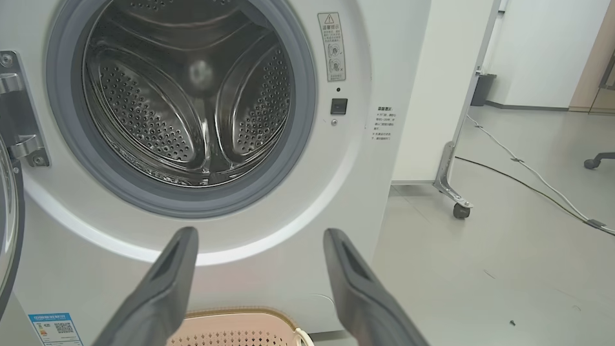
How long would a straight line from the spot at x=104, y=147 to the spot at x=249, y=250 be in inches?
Answer:
approximately 10.0 inches
i need the depth for the spot at x=444, y=31
(in inches)
Answer:
approximately 39.4 inches
Point to a tall label, then give the depth in inches.
Answer:
x=331, y=46, 15.6 inches
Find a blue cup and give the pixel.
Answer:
not in this picture
